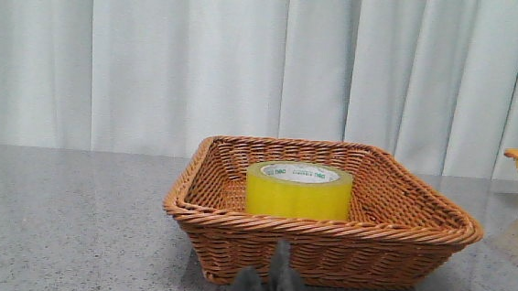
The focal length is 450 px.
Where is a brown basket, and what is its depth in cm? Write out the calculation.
Position in the image: (344, 252)
Endpoints: (164, 208), (475, 218)
Apparent size = sqrt((475 - 164)^2 + (218 - 208)^2) = 311 px
Physical size ≈ 24.0 cm
Distance from the camera = focal length * physical size / apparent size = 450 * 24.0 / 311 = 34.7 cm
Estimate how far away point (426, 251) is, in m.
0.326
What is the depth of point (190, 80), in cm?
74.8
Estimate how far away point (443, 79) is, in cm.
78.0
